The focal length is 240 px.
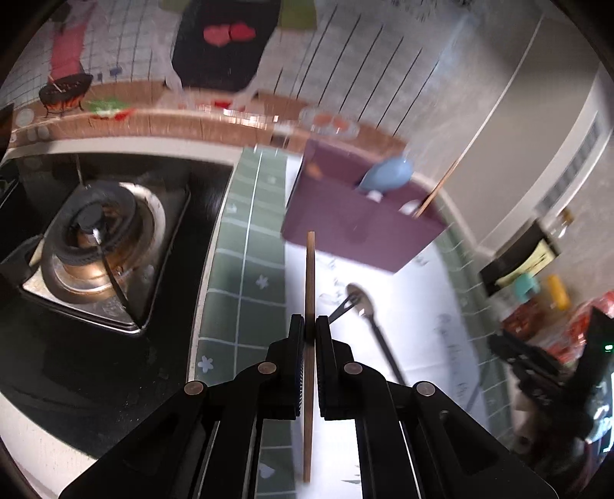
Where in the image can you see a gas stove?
(96, 238)

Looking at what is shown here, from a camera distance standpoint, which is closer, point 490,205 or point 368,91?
point 368,91

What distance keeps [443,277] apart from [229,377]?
0.37 m

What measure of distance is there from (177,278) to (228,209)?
4.54 inches

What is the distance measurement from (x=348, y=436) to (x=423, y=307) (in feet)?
0.69

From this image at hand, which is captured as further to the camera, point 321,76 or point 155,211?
point 321,76

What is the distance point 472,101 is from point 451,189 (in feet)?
0.73

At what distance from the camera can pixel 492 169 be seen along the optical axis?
1.146ft

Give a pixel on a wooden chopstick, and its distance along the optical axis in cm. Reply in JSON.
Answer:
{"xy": [310, 269], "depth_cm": 14.3}

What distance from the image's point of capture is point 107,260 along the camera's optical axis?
0.17 meters

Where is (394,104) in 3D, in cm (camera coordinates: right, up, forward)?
(16.1, 29.0, 35.0)

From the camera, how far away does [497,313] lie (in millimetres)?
348

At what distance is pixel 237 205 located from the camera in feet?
0.97

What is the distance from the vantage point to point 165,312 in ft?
0.61

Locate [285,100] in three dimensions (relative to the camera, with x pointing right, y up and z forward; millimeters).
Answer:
(-40, 277, 343)

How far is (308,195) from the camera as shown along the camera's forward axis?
23.3 centimetres

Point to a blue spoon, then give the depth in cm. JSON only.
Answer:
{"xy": [388, 179], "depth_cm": 23.9}

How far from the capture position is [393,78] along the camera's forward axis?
1.007 feet

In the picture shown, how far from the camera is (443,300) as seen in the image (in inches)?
13.23

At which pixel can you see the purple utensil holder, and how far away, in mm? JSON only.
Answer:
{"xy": [357, 234], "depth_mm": 270}

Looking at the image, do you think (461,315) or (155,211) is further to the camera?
(461,315)
